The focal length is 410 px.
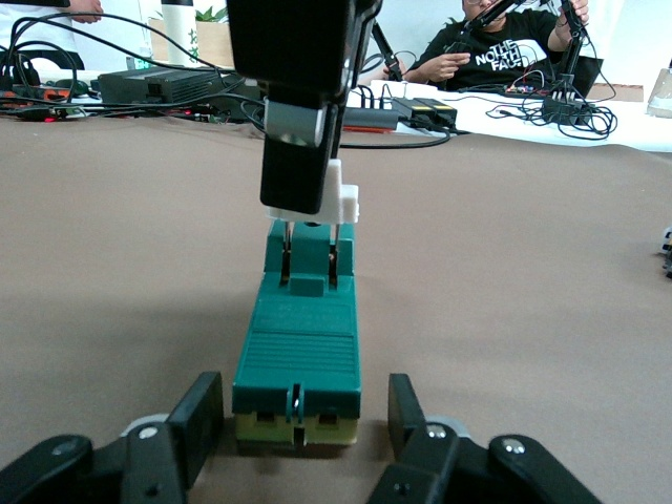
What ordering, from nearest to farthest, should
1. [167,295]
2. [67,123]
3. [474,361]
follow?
[474,361] < [167,295] < [67,123]

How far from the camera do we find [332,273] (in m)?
0.193

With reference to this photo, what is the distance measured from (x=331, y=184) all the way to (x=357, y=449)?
101 millimetres

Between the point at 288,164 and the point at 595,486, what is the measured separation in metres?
0.154

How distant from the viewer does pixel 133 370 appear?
175mm

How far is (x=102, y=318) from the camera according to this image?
0.670 ft

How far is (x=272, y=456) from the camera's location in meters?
0.143

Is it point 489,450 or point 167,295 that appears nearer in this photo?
point 489,450

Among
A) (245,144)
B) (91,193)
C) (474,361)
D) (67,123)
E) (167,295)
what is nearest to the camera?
(474,361)

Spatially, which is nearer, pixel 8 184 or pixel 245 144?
pixel 8 184

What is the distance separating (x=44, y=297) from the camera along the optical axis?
0.217 metres

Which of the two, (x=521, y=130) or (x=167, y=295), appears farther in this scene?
(x=521, y=130)

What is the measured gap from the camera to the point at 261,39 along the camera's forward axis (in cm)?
11.3

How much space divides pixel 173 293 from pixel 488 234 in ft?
0.749

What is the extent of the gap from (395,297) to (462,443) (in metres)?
0.123

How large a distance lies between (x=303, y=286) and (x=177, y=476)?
0.097m

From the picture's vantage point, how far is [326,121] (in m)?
0.138

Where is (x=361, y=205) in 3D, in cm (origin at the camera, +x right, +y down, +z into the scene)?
(2.0, -4.4, 35.4)

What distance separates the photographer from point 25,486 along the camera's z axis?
0.089m

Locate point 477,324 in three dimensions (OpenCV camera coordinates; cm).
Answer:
(7.3, 3.6, 21.4)

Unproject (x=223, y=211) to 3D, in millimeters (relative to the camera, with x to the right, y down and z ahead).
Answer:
(-93, -36, 328)

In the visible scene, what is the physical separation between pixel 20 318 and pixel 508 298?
261 mm

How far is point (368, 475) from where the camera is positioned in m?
0.138
